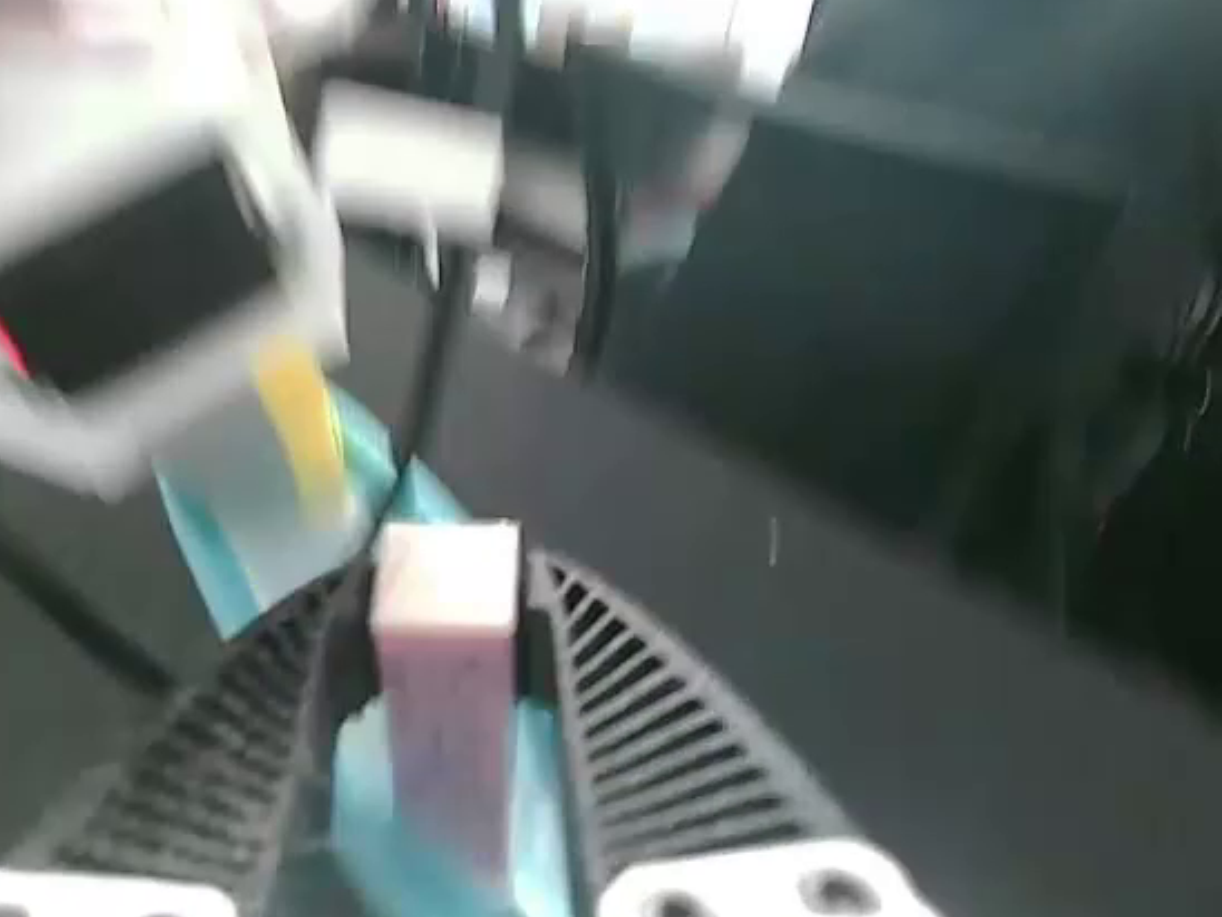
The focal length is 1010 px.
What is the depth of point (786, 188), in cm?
74.3
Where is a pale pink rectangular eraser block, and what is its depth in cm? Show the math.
Pixel: (447, 726)
Edges: (387, 701), (514, 706)
Size in pixels = √((514 − 387)² + (706 − 701)²) = 127 px
Actual size ≈ 1.6 cm
Depth = focal length × actual size ÷ size in pixels = 1010 × 1.6 ÷ 127 = 12.7 cm
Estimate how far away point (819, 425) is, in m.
0.779
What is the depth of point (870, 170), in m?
0.696
